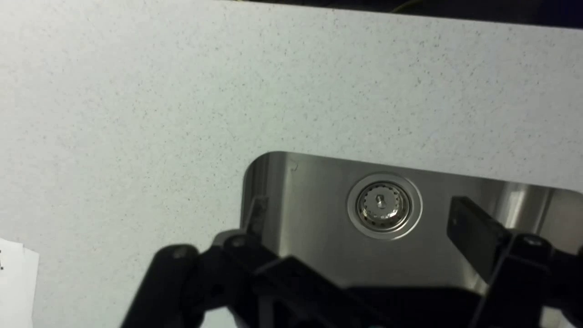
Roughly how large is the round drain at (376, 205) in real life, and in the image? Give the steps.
True span ≈ 11.7 cm
Endpoints: (347, 203), (421, 208)
Span in pixels = √((421 − 347)² + (208 − 203)²) = 74 px
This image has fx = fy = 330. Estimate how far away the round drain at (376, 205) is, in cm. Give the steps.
Depth = focal length × true span / span in pixels = 330 × 11.7 / 74 = 52.2 cm
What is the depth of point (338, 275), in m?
0.58
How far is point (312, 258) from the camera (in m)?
0.58
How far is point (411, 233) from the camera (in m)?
0.54
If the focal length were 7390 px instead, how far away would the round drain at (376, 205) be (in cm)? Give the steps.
Depth = focal length × true span / span in pixels = 7390 × 11.7 / 74 = 1168.4 cm
